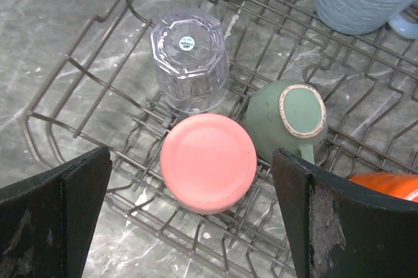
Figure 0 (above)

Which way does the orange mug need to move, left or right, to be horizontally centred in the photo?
left
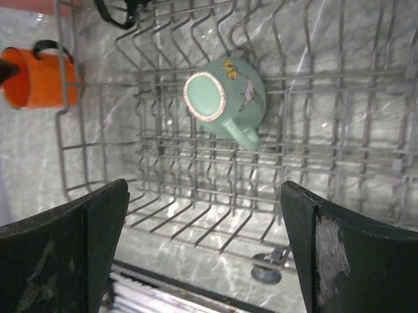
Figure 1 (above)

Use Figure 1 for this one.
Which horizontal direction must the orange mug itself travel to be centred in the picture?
right
